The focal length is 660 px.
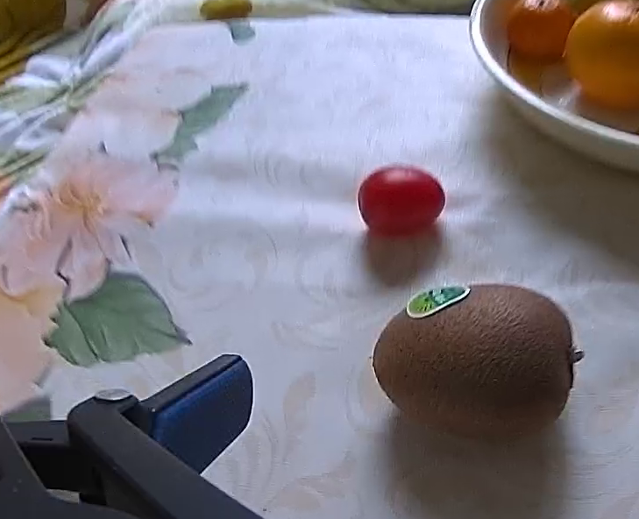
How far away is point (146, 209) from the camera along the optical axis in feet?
0.989

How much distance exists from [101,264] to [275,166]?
93 mm

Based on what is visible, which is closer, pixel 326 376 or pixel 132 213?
pixel 326 376

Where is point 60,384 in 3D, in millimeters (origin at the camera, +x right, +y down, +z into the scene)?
(-105, 50, 245)

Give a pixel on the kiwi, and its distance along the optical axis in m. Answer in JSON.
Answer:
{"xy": [475, 358], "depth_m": 0.181}

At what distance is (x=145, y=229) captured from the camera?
29.3 cm

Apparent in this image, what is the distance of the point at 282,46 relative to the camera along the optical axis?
0.376 metres

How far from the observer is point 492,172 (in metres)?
0.276

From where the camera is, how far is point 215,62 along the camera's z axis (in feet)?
1.235

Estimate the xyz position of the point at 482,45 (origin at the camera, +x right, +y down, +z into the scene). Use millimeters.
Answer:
(73, -99, 284)

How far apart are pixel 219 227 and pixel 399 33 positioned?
0.548 feet

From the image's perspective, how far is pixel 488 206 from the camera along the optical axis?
264 mm

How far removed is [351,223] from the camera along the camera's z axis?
10.69 inches

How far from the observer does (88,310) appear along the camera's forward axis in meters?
0.267

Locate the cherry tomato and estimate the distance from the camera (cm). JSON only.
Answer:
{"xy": [401, 200], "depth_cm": 25.0}

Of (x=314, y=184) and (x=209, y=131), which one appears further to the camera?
(x=209, y=131)

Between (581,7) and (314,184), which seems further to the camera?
(581,7)

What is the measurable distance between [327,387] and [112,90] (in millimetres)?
244

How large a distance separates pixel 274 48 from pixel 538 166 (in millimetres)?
181
